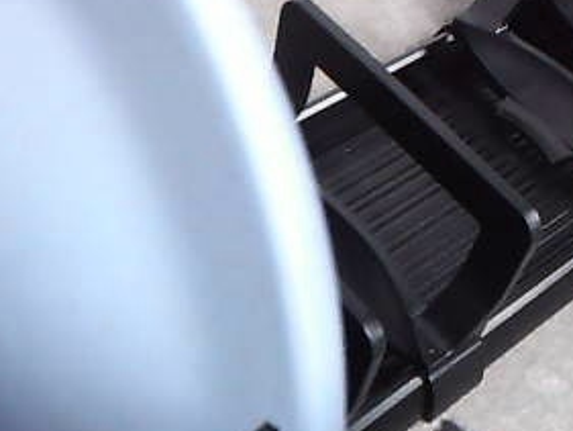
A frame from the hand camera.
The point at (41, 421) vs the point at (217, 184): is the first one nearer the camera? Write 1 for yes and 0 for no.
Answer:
0
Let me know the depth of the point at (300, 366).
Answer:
approx. 0.112 meters
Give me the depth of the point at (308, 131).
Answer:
approx. 0.321 meters
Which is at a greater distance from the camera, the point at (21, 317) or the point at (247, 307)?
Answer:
the point at (21, 317)
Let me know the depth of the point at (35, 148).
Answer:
approx. 0.180 meters
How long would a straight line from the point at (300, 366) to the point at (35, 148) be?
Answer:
approx. 0.089 meters
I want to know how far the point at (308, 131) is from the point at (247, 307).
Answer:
approx. 0.186 meters
